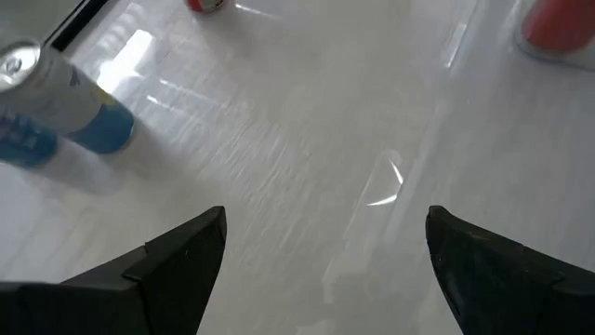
- From the jaws, how far left or right is the red can near (559,26) in cm?
= 23.4 right
- How far forward along the gripper's axis does the red can near (559,26) sit relative to the gripper's fingertips in cm? Digits only.
= 21.5
- Up or down, and how much, to bring the fingers in line with the red can near (559,26) in the wrist camera picture in cm?
= 8.6 up
